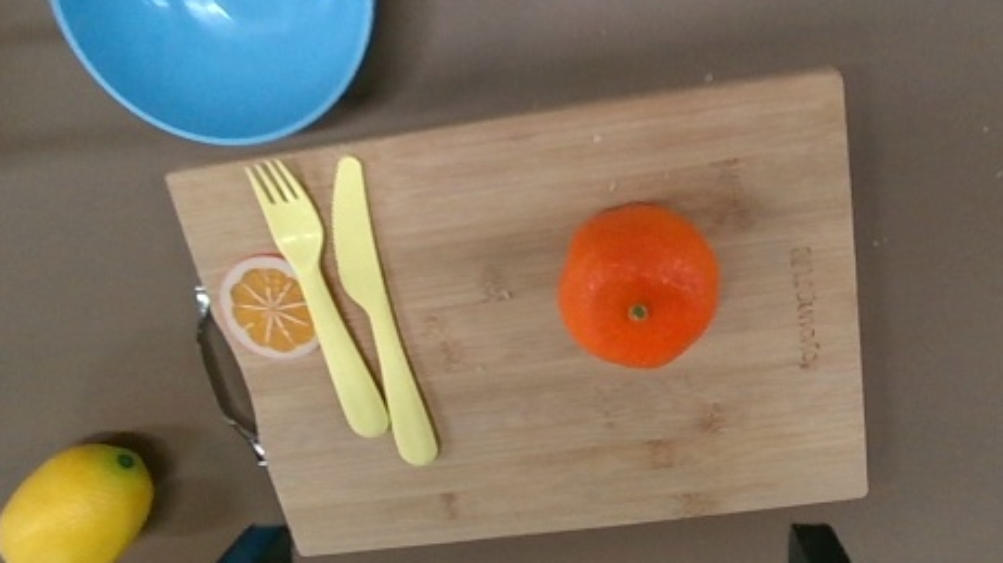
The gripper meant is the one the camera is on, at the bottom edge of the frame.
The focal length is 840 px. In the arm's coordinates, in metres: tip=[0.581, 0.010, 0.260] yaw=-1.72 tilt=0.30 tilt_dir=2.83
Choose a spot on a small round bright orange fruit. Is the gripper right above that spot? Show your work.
Small round bright orange fruit: pixel (640, 280)
Spot straight below the gripper: (599, 156)
Offset right in the picture ≈ 0.020 m
Offset up in the picture ≈ -0.037 m
Picture right, in the arm's axes = (cos(yaw), sin(yaw)) = (cos(-1.72), sin(-1.72)) = (-0.149, -0.989)
Picture up, in the arm's axes = (-sin(yaw), cos(yaw)) = (0.989, -0.149)
Move = offset right * picture right + offset up * picture up = 0.020 * (-0.149, -0.989) + (-0.037) * (0.989, -0.149) = (-0.040, -0.014) m
Target = tip + move = (0.581, 0.010) + (-0.040, -0.014) = (0.541, -0.004) m
Distance to move = sqrt((-0.040)^2 + (-0.014)^2) = 0.042 m
Lined up (within 0.02 m)? 0.042 >= 0.02, so no
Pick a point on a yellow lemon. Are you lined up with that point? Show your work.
Yellow lemon: pixel (76, 514)
Spot straight below the gripper: (599, 156)
Offset right in the picture ≈ -0.280 m
Offset up in the picture ≈ -0.183 m
Picture right, in the arm's axes = (cos(yaw), sin(yaw)) = (cos(-1.72), sin(-1.72)) = (-0.149, -0.989)
Picture up, in the arm's axes = (-sin(yaw), cos(yaw)) = (0.989, -0.149)
Move = offset right * picture right + offset up * picture up = -0.280 * (-0.149, -0.989) + (-0.183) * (0.989, -0.149) = (-0.139, 0.304) m
Target = tip + move = (0.581, 0.010) + (-0.139, 0.304) = (0.442, 0.314) m
Distance to move = sqrt((-0.139)^2 + 0.304^2) = 0.334 m
Lined up (within 0.02 m)? 0.334 >= 0.02, so no
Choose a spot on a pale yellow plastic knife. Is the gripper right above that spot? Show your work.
Pale yellow plastic knife: pixel (356, 243)
Spot straight below the gripper: (599, 156)
Offset right in the picture ≈ -0.122 m
Offset up in the picture ≈ -0.043 m
Picture right, in the arm's axes = (cos(yaw), sin(yaw)) = (cos(-1.72), sin(-1.72)) = (-0.149, -0.989)
Picture up, in the arm's axes = (-sin(yaw), cos(yaw)) = (0.989, -0.149)
Move = offset right * picture right + offset up * picture up = -0.122 * (-0.149, -0.989) + (-0.043) * (0.989, -0.149) = (-0.024, 0.127) m
Target = tip + move = (0.581, 0.010) + (-0.024, 0.127) = (0.557, 0.137) m
Distance to move = sqrt((-0.024)^2 + 0.127^2) = 0.129 m
Lined up (within 0.02 m)? 0.129 >= 0.02, so no
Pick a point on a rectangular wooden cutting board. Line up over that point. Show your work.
Rectangular wooden cutting board: pixel (562, 438)
Spot straight below the gripper: (599, 156)
Offset right in the picture ≈ -0.023 m
Offset up in the picture ≈ -0.158 m
Picture right, in the arm's axes = (cos(yaw), sin(yaw)) = (cos(-1.72), sin(-1.72)) = (-0.149, -0.989)
Picture up, in the arm's axes = (-sin(yaw), cos(yaw)) = (0.989, -0.149)
Move = offset right * picture right + offset up * picture up = -0.023 * (-0.149, -0.989) + (-0.158) * (0.989, -0.149) = (-0.153, 0.046) m
Target = tip + move = (0.581, 0.010) + (-0.153, 0.046) = (0.428, 0.056) m
Distance to move = sqrt((-0.153)^2 + 0.046^2) = 0.160 m
Already lined up (within 0.02 m)? 0.160 >= 0.02, so no
